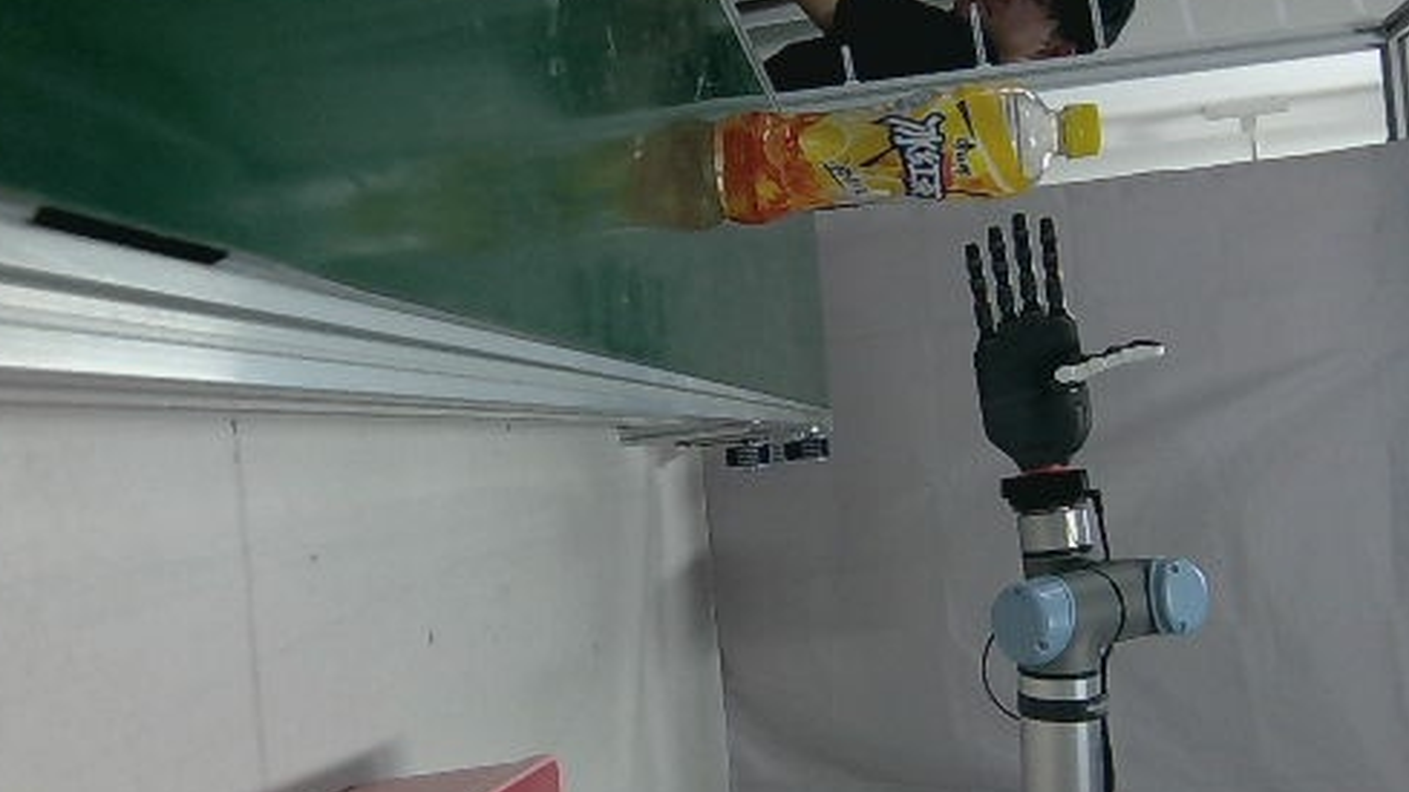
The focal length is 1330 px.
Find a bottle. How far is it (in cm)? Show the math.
Pixel: (966, 142)
Opposite edges: (857, 107), (868, 199)
Size in pixels = √((868 − 857)² + (199 − 107)²) = 93 px
Physical size ≈ 5.5 cm
Distance = focal length × physical size ÷ size in pixels = 1330 × 5.5 ÷ 93 = 78.7 cm
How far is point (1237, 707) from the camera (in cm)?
165.7
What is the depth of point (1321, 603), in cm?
164.5
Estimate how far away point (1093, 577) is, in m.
1.257
